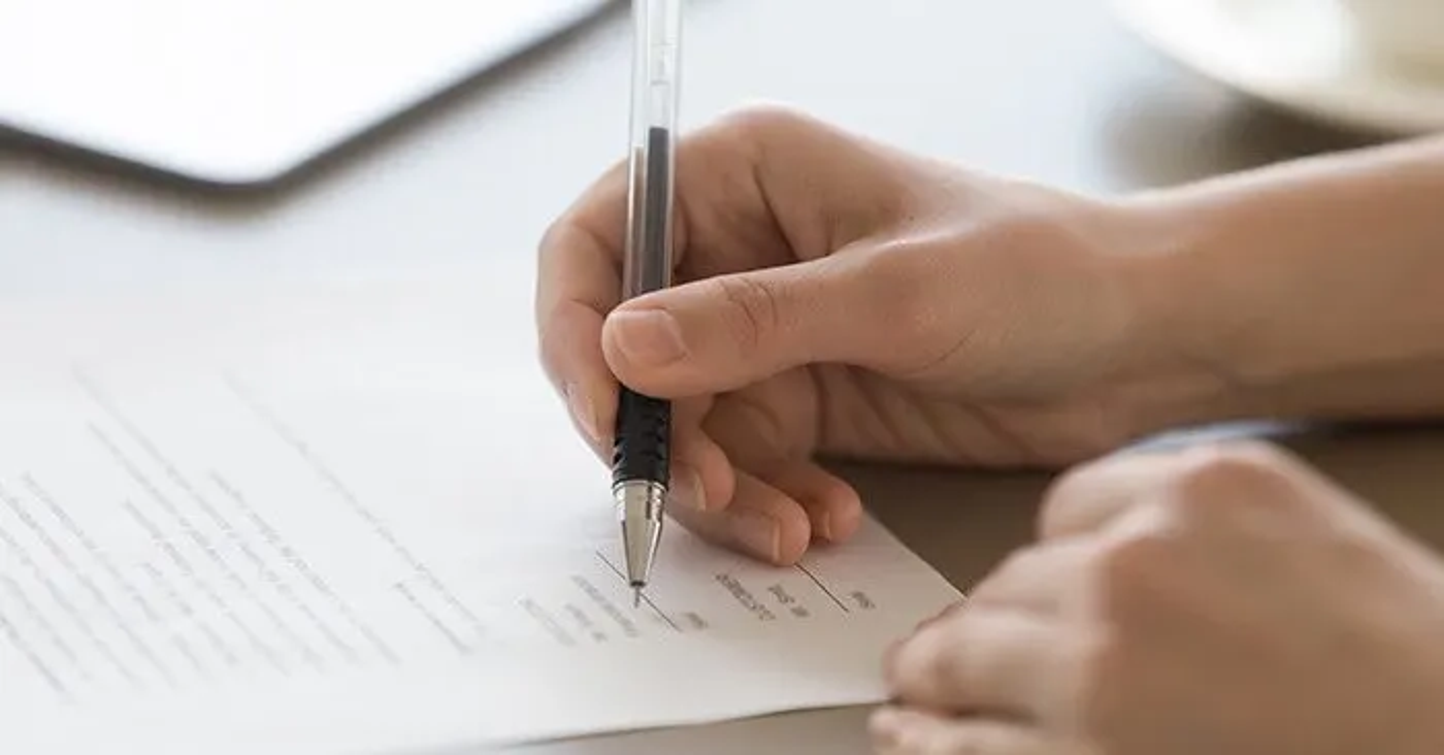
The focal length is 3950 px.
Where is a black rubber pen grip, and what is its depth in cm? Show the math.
Position in the image: (642, 440)
Edges: (642, 397), (642, 479)
Size in pixels = 479 − 397 = 82 px
Real size ≈ 1.8 cm
Depth = focal length × real size ÷ size in pixels = 3950 × 1.8 ÷ 82 = 86.7 cm
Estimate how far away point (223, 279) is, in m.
0.973
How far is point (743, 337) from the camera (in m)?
0.865
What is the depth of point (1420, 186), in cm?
93.5
